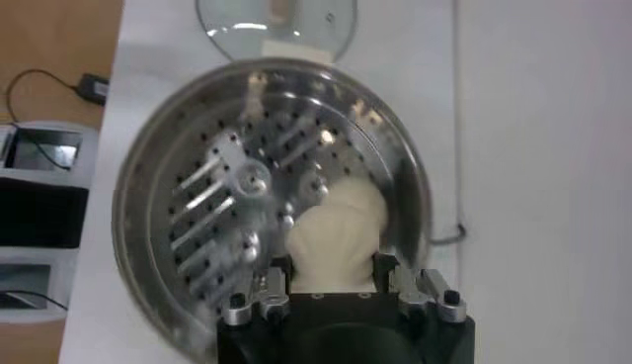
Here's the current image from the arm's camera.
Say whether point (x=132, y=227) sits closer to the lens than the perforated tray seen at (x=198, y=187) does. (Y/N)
Y.
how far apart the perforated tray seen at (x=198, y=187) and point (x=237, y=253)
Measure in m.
0.085m.
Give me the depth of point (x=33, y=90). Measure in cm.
117.1cm.
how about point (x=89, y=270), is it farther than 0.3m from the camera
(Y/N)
Y.
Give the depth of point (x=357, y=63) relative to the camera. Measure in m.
0.578m.
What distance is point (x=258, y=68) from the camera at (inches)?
12.7in.
